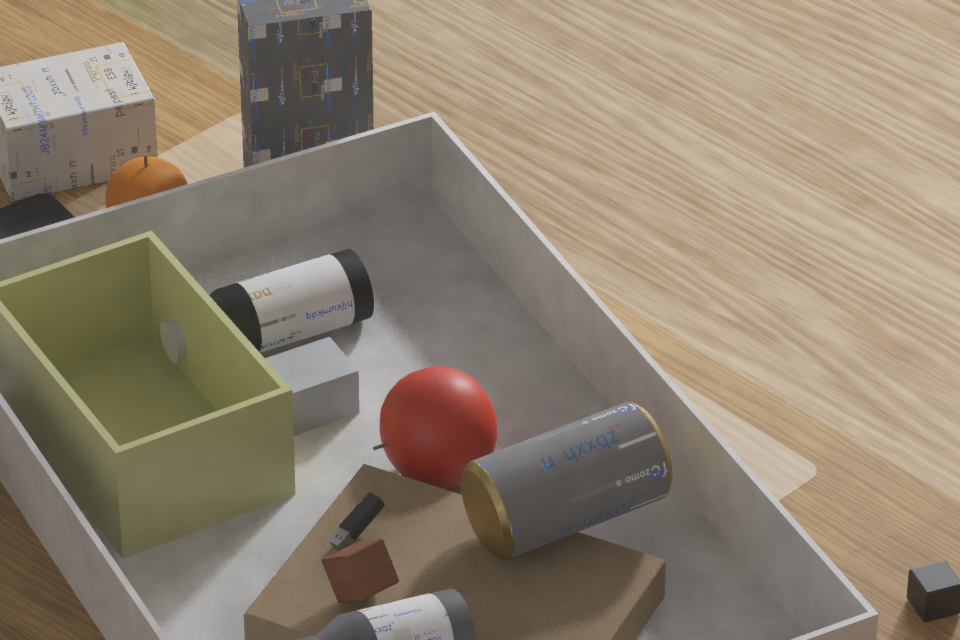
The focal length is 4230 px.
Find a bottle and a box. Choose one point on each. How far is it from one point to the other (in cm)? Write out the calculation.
Bottle: pixel (289, 303), depth ~ 288.0 cm
Box: pixel (72, 120), depth ~ 302.4 cm
Offset in the image plane ~ 20.8 cm
Depth offset = 302.4 - 288.0 = 14.4 cm
Distance = sqrt(offset in the image plane**2 + depth offset**2) = sqrt(20.8**2 + 14.4**2) = 25.3 cm
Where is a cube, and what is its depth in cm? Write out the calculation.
Position in the image: (934, 591)
Edge pixels: (927, 566), (940, 618)
Size in pixels = sqrt((940 - 927)**2 + (618 - 566)**2) = 54 px
Real size ~ 3.4 cm
Distance = focal length * real size / size in pixels = 4230 * 3.4 / 54 = 266.3 cm
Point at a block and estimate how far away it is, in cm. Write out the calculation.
Position in the image: (318, 383)
Edge pixels: (305, 345), (331, 422)
Size in pixels = sqrt((331 - 305)**2 + (422 - 345)**2) = 81 px
Real size ~ 5.5 cm
Distance = focal length * real size / size in pixels = 4230 * 5.5 / 81 = 287.2 cm
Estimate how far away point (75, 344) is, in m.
2.88
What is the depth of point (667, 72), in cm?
482.5
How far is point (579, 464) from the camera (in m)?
2.66
